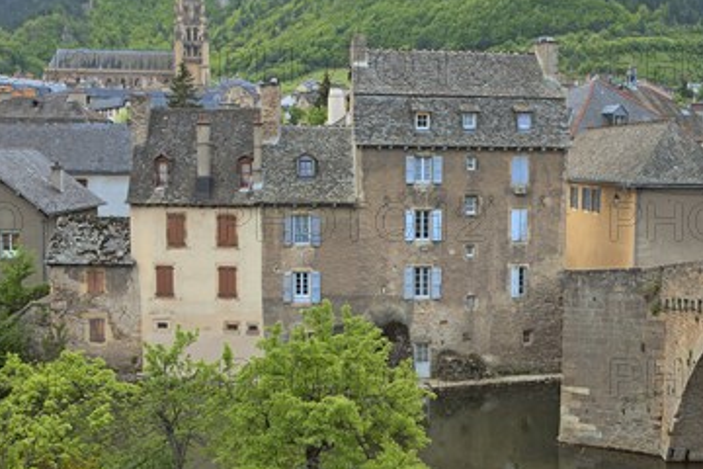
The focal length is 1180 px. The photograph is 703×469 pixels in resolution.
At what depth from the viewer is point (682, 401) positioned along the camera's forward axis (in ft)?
109

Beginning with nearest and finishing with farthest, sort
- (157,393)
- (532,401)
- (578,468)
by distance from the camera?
(157,393) < (578,468) < (532,401)

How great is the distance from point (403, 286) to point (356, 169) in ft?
15.6

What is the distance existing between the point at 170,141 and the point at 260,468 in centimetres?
2480

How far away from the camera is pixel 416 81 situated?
44189 millimetres

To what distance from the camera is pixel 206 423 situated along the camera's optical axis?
23.8 meters

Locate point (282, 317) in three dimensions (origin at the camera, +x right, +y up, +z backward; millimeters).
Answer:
(-2551, -3064, -43663)

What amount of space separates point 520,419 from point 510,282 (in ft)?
22.3

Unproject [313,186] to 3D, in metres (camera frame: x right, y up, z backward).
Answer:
(-1.38, 1.75, -43.40)

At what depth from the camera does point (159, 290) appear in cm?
4358

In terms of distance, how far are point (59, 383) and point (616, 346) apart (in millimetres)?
18911

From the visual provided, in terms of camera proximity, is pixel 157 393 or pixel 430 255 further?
pixel 430 255

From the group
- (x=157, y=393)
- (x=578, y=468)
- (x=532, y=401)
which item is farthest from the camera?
(x=532, y=401)

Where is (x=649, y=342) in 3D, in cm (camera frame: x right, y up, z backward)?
(883, -321, -3455)

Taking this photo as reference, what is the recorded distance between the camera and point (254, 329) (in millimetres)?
43729

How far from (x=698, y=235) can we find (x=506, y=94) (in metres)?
8.86

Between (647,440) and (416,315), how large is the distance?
11944mm

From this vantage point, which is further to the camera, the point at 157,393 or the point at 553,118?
the point at 553,118

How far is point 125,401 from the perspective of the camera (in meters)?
24.7

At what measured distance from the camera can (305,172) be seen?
1712 inches

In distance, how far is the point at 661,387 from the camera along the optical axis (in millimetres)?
34389

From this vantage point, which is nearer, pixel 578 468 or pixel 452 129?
pixel 578 468

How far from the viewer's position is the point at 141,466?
24908 mm
